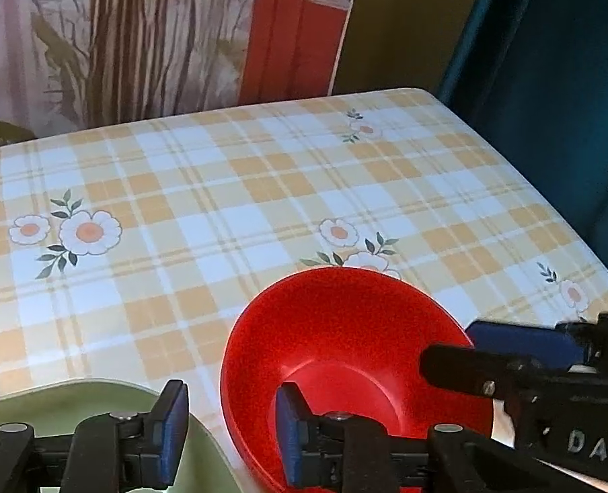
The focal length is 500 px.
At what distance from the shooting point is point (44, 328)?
23.6 cm

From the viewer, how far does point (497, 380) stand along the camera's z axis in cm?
15.4

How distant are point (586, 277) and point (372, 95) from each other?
0.28 meters

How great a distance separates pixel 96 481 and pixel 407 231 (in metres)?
0.31

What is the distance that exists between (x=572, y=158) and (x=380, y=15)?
25.5 centimetres

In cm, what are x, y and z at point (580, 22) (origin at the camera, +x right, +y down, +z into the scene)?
(27.7, -21.8, 40.3)

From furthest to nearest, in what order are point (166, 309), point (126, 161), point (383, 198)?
point (383, 198)
point (126, 161)
point (166, 309)

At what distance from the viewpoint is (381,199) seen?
37.6 centimetres

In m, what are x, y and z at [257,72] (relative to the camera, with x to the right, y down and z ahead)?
(-0.041, -0.167, 0.463)

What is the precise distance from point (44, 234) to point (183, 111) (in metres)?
0.23

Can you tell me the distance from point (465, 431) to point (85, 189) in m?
0.29

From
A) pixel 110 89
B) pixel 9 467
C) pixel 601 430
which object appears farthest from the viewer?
pixel 110 89

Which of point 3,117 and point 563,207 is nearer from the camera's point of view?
point 3,117

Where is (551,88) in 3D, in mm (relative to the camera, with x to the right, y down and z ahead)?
(257, -161, 454)

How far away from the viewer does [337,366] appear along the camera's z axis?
236 mm

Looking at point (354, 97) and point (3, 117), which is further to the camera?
point (354, 97)

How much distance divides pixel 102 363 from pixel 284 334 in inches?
3.72

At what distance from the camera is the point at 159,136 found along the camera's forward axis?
376 mm

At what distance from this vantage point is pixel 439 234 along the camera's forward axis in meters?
0.37

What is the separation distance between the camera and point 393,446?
96mm

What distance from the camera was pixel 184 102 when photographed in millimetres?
455

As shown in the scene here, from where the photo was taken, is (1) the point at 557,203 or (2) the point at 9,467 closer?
(2) the point at 9,467

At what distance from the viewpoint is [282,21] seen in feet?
1.44
